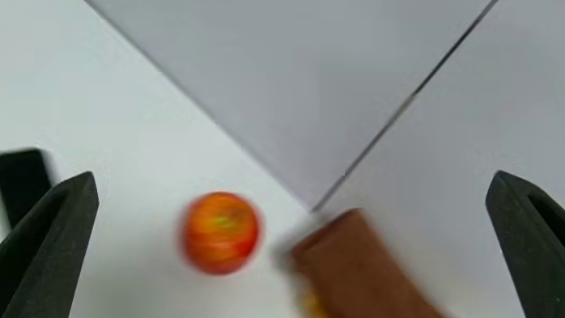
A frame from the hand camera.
Q: Report the depth value at pixel 99,119.
A: 600 millimetres
Q: Measure how far pixel 139,315 and pixel 128,24 are from each other.
A: 382 millimetres
Q: what depth is pixel 139,315 at
A: 478 millimetres
Q: How far back from the lens is pixel 128,24?
A: 678 millimetres
Q: Give me the depth of pixel 227,28.
A: 581 millimetres
Q: depth of pixel 453,231
A: 530 millimetres
Q: Say whether pixel 388,196 is located less than 1000 millimetres from the camera that shot this. (Y/N)
A: Y
